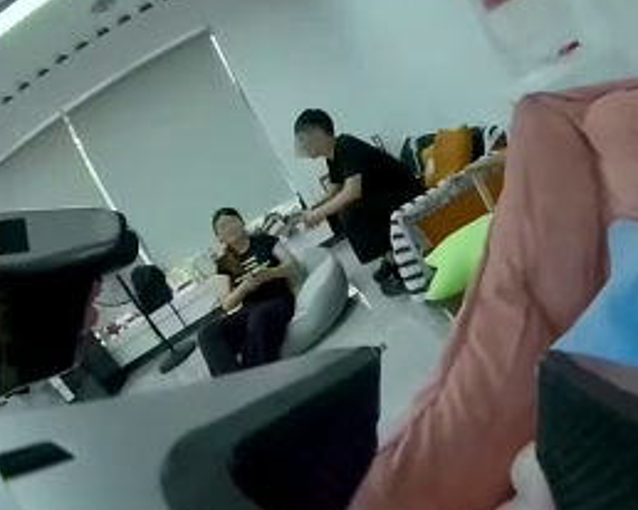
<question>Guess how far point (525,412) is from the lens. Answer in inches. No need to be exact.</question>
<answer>17 in</answer>
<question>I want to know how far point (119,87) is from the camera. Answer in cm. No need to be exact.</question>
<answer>360 cm</answer>
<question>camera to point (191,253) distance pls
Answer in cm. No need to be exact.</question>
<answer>405 cm</answer>
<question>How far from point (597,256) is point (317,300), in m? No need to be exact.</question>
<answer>1.93 m</answer>
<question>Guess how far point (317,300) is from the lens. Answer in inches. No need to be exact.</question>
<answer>90 in</answer>
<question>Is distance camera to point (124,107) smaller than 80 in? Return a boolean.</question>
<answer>false</answer>
